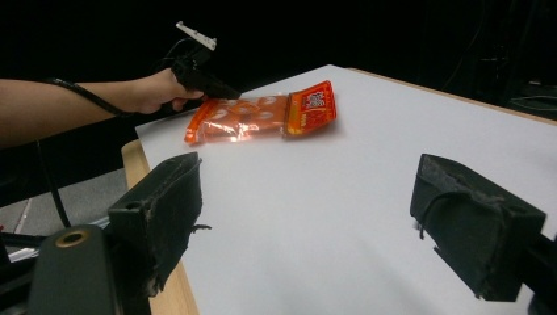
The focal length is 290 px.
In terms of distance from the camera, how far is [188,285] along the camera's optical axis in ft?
0.87

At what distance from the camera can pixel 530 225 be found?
0.203 ft

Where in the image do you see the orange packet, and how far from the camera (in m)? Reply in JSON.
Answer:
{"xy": [263, 114], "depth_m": 0.498}

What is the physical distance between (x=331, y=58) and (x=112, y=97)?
133.2 cm

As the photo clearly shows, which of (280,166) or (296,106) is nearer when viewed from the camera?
(280,166)

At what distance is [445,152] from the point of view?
37.3 cm

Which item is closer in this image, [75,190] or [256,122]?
[256,122]

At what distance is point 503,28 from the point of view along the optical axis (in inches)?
61.72

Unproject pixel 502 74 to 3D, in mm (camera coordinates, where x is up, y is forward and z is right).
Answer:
(439, 1499, 1188)

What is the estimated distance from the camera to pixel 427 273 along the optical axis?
0.24 m

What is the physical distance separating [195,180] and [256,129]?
383 millimetres

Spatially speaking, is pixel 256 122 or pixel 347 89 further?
pixel 347 89

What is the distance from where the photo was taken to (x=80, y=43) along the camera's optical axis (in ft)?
3.37

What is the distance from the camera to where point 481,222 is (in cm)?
6.9

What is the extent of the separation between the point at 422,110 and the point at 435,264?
0.31 metres

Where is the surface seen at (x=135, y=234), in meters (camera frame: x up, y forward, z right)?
(-0.017, 0.064, -0.032)

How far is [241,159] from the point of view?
1.400ft

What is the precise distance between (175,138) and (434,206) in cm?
49.0
